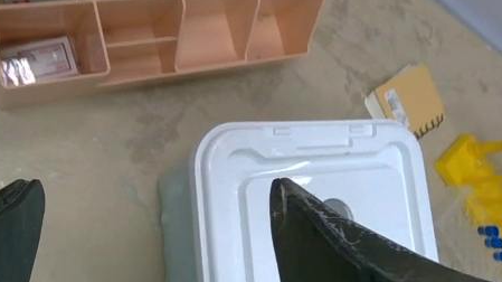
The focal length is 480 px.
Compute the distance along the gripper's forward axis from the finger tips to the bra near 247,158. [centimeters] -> no bra in view
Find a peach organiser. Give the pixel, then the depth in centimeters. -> 147,26, 47.2 cm
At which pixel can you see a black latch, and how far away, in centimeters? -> not found
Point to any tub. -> 236,260
